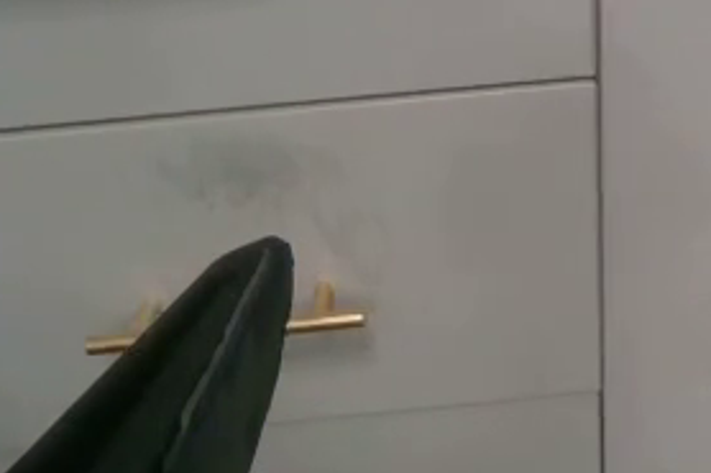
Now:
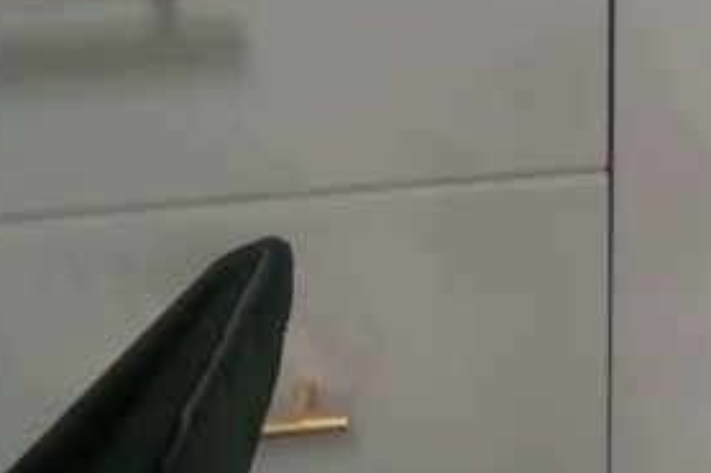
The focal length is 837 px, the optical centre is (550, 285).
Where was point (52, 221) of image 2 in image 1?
[97, 126]
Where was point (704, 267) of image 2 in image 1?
[687, 175]
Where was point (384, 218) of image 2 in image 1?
[396, 125]
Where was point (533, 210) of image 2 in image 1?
[530, 118]
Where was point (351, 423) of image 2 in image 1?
[367, 324]
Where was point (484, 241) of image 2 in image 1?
[486, 148]
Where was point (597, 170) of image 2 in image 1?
[585, 79]
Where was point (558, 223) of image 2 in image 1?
[553, 131]
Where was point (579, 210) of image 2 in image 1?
[571, 118]
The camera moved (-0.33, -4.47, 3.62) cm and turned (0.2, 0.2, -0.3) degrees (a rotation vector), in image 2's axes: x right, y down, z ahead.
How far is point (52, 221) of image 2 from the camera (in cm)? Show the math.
In image 1: (97, 126)
Lens distortion: small
Without the rotation = (97, 126) rotated by (-0.2, -0.2, 0.3) degrees = (94, 126)
Parallax in y = 126 − 221 = -95 px
Pixels from centre = 126 − 285 = -159 px
Depth = (focal length × move down − pixels from centre × move ahead) / parallax = (837 × (-4.47) − (-159) × 3.62) / (-95) = (-3741.39 − (-575.58)) / (-95) = -3165.81 / (-95) = 33.3 cm
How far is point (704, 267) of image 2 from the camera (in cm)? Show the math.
In image 1: (687, 175)
Lens distortion: small
Without the rotation = (687, 175) rotated by (-0.2, -0.2, 0.3) degrees = (685, 179)
Parallax in y = 179 − 267 = -88 px
Pixels from centre = 179 − 285 = -106 px
Depth = (focal length × move down − pixels from centre × move ahead) / parallax = (837 × (-4.47) − (-106) × 3.62) / (-88) = (-3741.39 − (-383.72)) / (-88) = -3357.67 / (-88) = 38.2 cm
